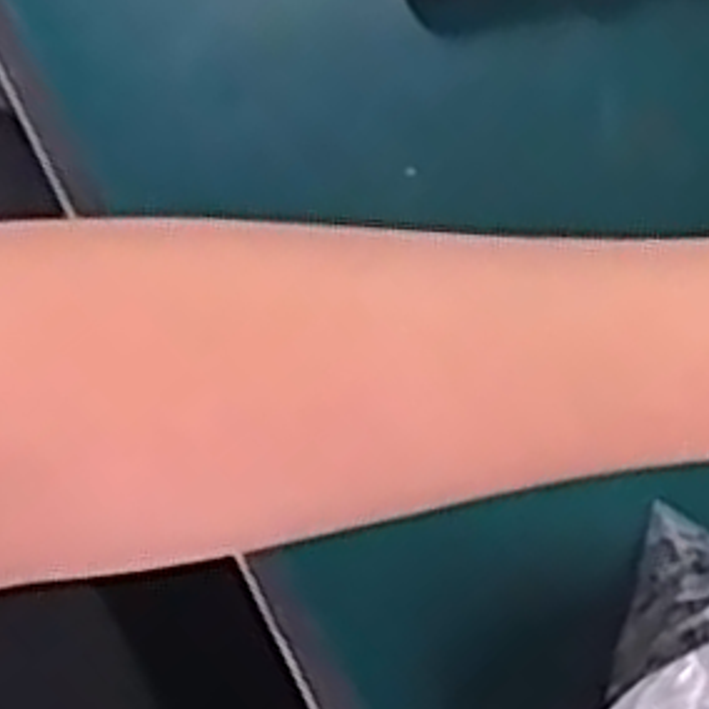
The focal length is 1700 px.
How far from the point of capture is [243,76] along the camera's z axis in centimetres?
45.3

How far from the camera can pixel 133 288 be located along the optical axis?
1.109 ft

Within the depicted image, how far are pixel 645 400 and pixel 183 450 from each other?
0.305 feet

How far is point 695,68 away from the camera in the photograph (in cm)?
44.1

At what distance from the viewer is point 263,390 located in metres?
0.337

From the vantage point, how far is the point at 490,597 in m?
0.414

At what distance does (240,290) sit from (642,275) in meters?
0.080

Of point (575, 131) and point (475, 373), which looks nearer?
point (475, 373)

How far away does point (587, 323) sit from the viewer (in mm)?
338

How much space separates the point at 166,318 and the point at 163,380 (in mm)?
12

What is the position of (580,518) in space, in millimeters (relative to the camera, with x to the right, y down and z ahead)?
(56, 40, 415)

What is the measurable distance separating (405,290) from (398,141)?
11.3 centimetres

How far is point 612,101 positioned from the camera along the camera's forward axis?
441 millimetres

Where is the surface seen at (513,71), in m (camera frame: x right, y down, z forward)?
(0.041, -0.074, 0.442)

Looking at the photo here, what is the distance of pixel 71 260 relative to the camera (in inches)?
13.44

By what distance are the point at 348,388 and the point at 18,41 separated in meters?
0.172

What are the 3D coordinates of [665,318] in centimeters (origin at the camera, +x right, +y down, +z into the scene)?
(6.2, -0.7, 33.6)

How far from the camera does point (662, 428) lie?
0.342 metres

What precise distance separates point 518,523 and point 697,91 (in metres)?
0.123
